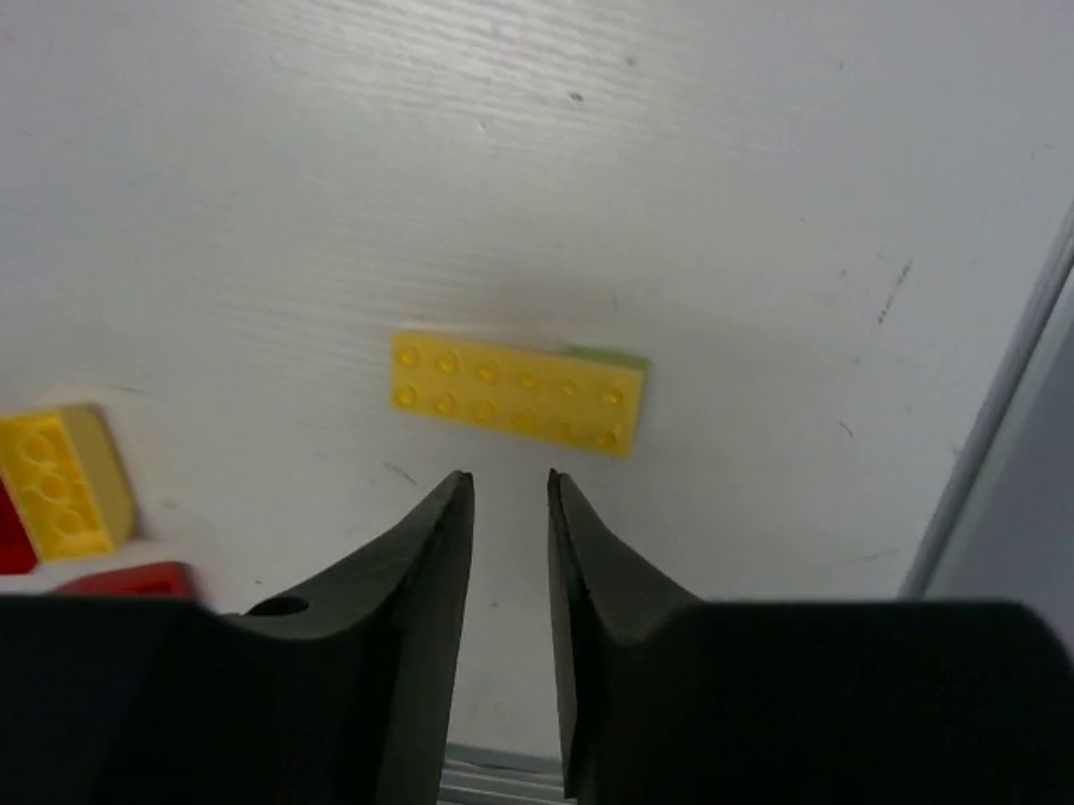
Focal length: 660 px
In the picture, if the red lego located at 17,552 slid a little to the left, would the sideways gap between the red lego located at 17,552 and the long yellow lego located at 573,401 widen? -> yes
After a 180-degree roll of the camera about its lens axis, is the red lego located at 17,552 pictured to the right or left of the long yellow lego located at 573,401? -> right
